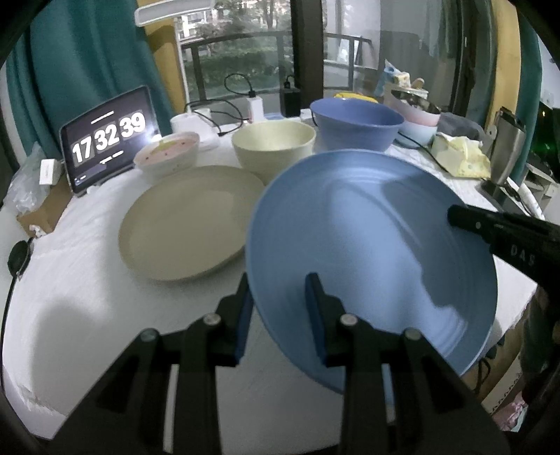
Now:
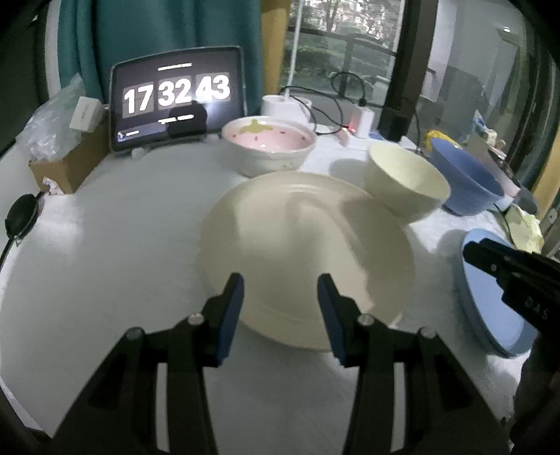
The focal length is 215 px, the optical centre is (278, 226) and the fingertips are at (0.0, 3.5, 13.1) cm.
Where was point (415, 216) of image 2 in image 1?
[280, 172]
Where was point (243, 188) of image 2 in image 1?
[146, 194]
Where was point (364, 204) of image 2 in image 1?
[234, 178]
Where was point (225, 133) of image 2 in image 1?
[137, 159]
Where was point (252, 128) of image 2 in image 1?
[161, 147]
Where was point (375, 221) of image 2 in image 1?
[241, 187]
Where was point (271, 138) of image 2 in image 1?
[176, 150]
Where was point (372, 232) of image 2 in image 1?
[240, 197]
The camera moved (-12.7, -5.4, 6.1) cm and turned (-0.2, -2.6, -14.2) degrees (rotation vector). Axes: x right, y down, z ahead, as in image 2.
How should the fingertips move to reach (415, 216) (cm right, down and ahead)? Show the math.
Same point in image 1: (280, 172)
Lens distortion: too large to triangulate
Estimated depth ≈ 21.1 cm
Right of the camera ≈ 15.9 cm
Down from the camera ≈ -1.1 cm
Offset = (right, down, depth) − fingertips = (15.9, -1.1, 21.1) − (0.0, 3.5, 13.1) = (15.9, -4.6, 8.0) cm
Between the fingers? no
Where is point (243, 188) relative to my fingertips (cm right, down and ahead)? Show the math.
Same point in image 1: (146, 194)
Lens distortion: too large to triangulate
Estimated depth ≈ 21.5 cm
Right of the camera = (x − centre x) × depth ÷ focal length = (243 − 278) × 21.5 ÷ 215 = -3.5 cm
Down from the camera = (y − centre y) × depth ÷ focal length = (188 − 226) × 21.5 ÷ 215 = -3.8 cm
Offset = (right, down, depth) − fingertips = (-3.5, -3.8, 21.5) − (0.0, 3.5, 13.1) = (-3.5, -7.3, 8.4) cm
Between the fingers? no
